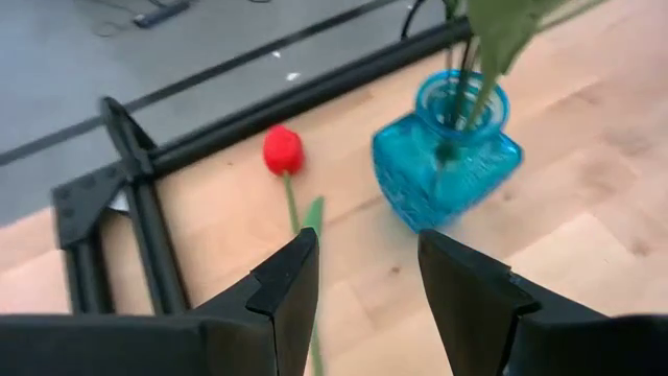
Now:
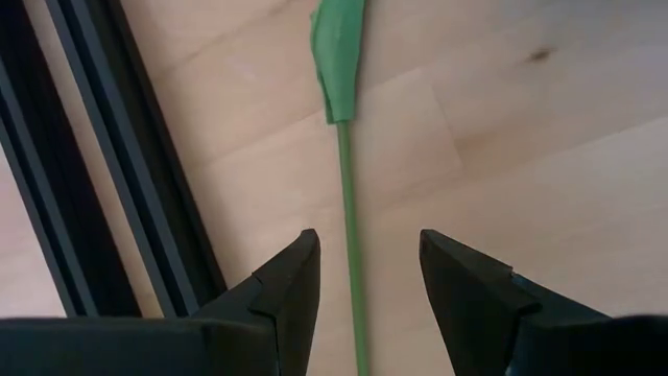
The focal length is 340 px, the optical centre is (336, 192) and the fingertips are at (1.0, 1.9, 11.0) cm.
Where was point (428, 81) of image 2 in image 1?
[350, 285]
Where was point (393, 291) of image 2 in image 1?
out of view
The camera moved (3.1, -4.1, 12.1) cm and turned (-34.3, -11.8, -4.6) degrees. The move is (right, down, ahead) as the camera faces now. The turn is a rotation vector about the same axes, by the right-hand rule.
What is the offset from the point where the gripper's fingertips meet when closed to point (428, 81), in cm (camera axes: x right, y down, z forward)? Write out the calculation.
In image 1: (350, 285)
Lens distortion: small
With the camera's turn undone = (350, 285) rotated by (34.3, 11.8, 4.6) degrees = (426, 78)
Disparity in y = 78 − 81 = -3 px, too small to triangulate
Depth ≈ 11.2 cm
Right of the camera = (x − centre x) × depth ÷ focal length = (428 − 336) × 11.2 ÷ 340 = 3.0 cm
Down from the camera = (y − centre y) × depth ÷ focal length = (81 − 192) × 11.2 ÷ 340 = -3.7 cm
From the fingertips = (right, down, depth) − fingertips = (3.0, -3.7, 11.2) − (1.0, 1.9, 11.0) = (2.0, -5.6, 0.2) cm
Between the fingers? no
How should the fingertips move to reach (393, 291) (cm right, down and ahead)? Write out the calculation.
In image 1: out of view, so can't triangulate
Depth ≈ 12.5 cm
Right of the camera = (x − centre x) × depth ÷ focal length = (393 − 336) × 12.5 ÷ 340 = 2.1 cm
Down from the camera = (y − centre y) × depth ÷ focal length = (291 − 192) × 12.5 ÷ 340 = 3.6 cm
From the fingertips = (right, down, depth) − fingertips = (2.1, 3.6, 12.5) − (1.0, 1.9, 11.0) = (1.1, 1.7, 1.5) cm
Between the fingers? no
